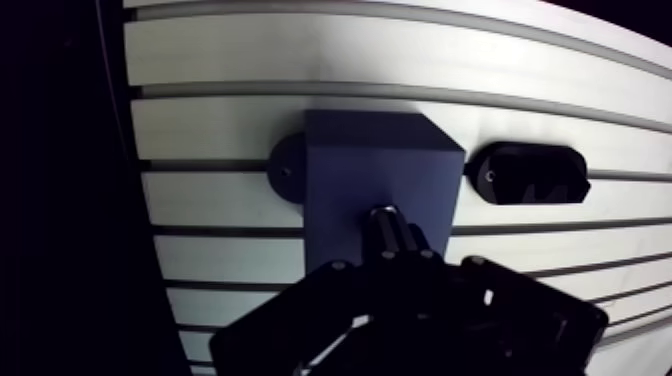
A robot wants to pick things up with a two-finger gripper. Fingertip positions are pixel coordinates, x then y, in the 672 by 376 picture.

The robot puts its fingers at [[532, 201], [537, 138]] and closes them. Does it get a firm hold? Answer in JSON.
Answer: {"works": true}

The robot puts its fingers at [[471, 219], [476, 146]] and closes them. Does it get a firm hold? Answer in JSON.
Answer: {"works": false, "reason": "slips"}

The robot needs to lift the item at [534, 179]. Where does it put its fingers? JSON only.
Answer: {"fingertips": [[516, 211], [549, 128]]}

